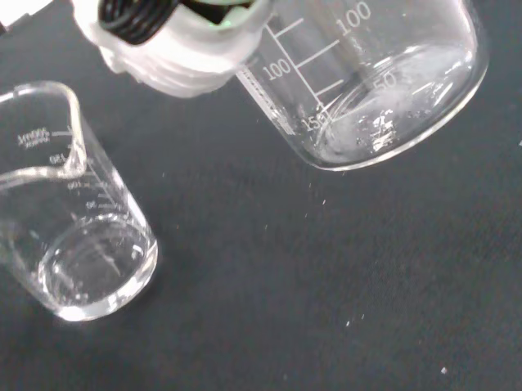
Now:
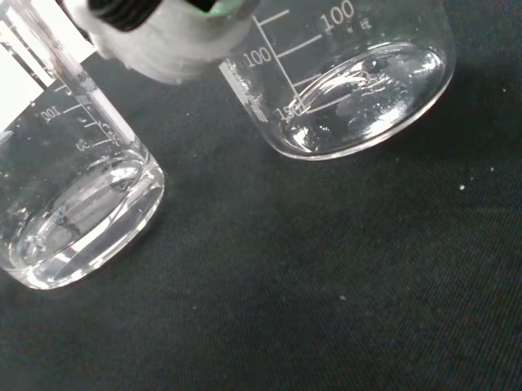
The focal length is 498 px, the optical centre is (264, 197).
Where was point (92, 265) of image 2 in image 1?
[110, 309]
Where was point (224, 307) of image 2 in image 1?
[217, 367]
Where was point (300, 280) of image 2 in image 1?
[264, 359]
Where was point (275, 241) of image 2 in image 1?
[247, 325]
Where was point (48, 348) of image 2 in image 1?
[90, 371]
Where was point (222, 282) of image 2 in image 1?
[214, 348]
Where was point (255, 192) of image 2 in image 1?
[231, 279]
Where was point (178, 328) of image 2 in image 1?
[188, 375]
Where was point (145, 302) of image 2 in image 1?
[160, 350]
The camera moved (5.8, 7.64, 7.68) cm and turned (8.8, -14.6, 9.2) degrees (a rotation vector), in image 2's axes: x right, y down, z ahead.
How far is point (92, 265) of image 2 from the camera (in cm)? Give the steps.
Match in image 1: (110, 309)
Lens distortion: small
Corrected for the turn = (110, 309) rotated by (-8.8, 14.6, -9.2) degrees = (263, 400)
Disparity in x = 263 - 92 = 171 px
Pixels from centre = 263 - 264 = -1 px
Depth = (focal length × move right - pixels from centre × move ahead) / disparity = (498 × 5.8 - (-1) × 7.68) / 171 = (2888.4 - (-7.68)) / 171 = 2896.08 / 171 = 16.9 cm
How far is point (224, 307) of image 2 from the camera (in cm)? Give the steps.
Match in image 1: (217, 367)
Lens distortion: small
Corrected for the turn = (217, 367) rotated by (-8.8, 14.6, -9.2) degrees = (383, 457)
Disparity in x = 383 - 224 = 159 px
Pixels from centre = 383 - 264 = 119 px
Depth = (focal length × move right - pixels from centre × move ahead) / disparity = (498 × 5.8 - 119 × 7.68) / 159 = (2888.4 - 913.92) / 159 = 1974.48 / 159 = 12.4 cm
